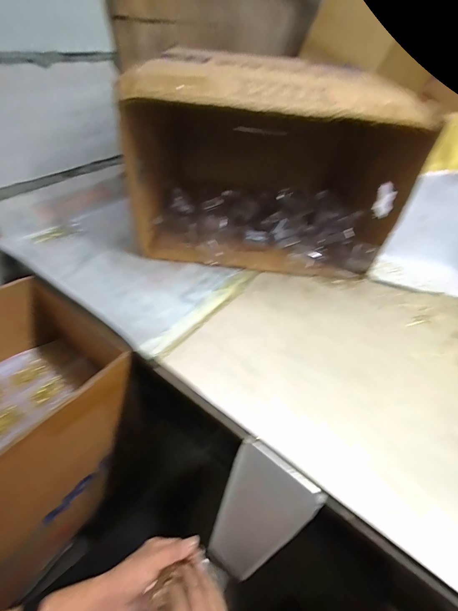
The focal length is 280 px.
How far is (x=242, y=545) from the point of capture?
0.39 metres

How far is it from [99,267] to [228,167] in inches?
17.48

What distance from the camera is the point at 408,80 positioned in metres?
1.15

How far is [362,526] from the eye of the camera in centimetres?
33.9

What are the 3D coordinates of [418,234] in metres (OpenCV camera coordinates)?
(0.492, -0.184, 0.731)

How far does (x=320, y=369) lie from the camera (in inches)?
19.33

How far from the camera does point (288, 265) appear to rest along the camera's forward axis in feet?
2.25

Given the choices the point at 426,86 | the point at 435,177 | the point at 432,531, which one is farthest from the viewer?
the point at 426,86

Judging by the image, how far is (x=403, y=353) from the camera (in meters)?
0.52

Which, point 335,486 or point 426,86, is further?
point 426,86

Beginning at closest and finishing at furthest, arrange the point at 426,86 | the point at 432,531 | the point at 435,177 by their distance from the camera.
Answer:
the point at 432,531, the point at 435,177, the point at 426,86

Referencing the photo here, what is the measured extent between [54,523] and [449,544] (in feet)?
2.18

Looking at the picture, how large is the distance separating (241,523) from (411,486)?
0.791 feet

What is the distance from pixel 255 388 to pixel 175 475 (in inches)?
26.20

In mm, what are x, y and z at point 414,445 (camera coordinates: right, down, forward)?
(276, 209, 419)

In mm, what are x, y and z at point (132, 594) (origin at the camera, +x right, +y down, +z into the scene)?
(-119, 354, 344)

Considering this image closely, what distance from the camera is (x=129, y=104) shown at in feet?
1.48

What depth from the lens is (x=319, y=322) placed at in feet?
1.81

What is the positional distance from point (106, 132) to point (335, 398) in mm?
781

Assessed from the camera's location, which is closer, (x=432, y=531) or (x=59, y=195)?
(x=432, y=531)

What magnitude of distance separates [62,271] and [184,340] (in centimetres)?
31.8

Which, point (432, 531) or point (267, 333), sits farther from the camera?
point (267, 333)

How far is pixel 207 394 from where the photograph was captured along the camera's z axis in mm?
461
